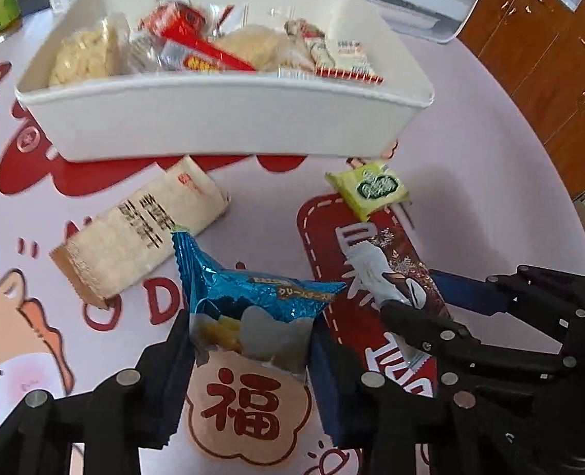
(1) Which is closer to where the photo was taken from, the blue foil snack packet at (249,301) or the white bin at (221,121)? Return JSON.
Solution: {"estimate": "blue foil snack packet"}
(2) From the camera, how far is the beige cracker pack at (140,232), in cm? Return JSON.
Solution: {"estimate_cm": 19.4}
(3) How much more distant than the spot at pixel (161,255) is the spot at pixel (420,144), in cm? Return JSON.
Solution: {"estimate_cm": 13.0}
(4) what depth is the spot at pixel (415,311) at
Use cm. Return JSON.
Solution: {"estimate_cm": 15.5}
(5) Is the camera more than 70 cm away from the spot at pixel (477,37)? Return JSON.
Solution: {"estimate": true}
